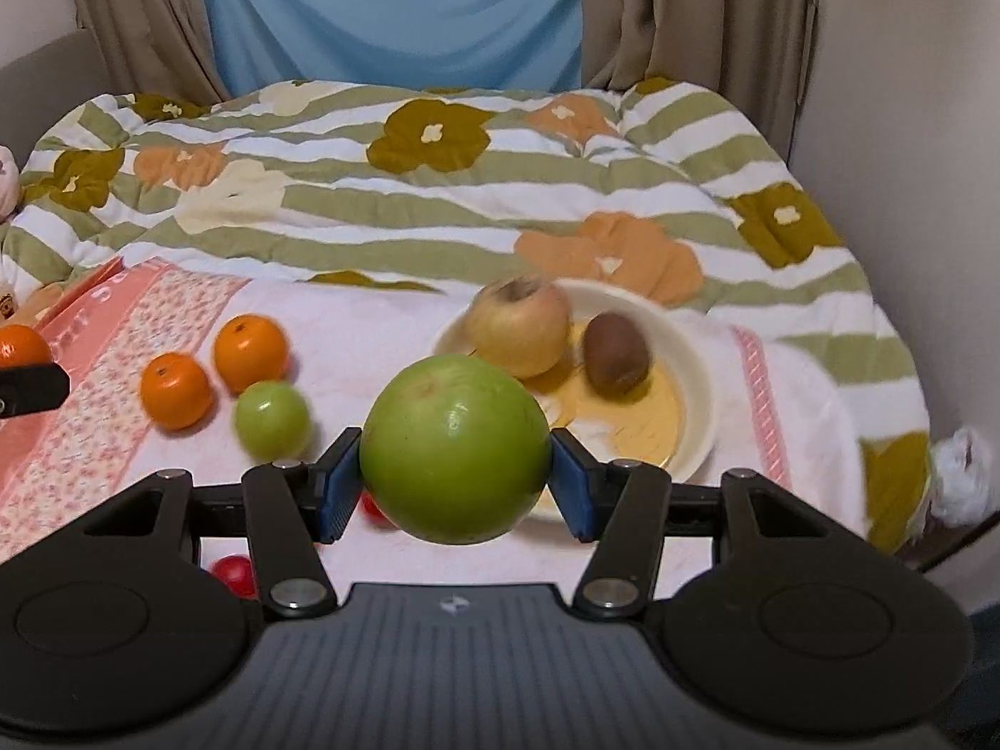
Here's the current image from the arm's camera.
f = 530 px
With respect to the green apple, where is the towel at x=331, y=331 in depth from the camera: farther or closer?
Farther
Consider the green apple. Is the kiwi to its right or its left in the image?
Right
With the bowl at x=694, y=388 as the goal, is the required motion of the small green fruit at x=272, y=420 to the left or to the right in the image?
Right
Look at the green apple. Is the bowl at x=694, y=388 farther from the camera than that, or closer?
Farther
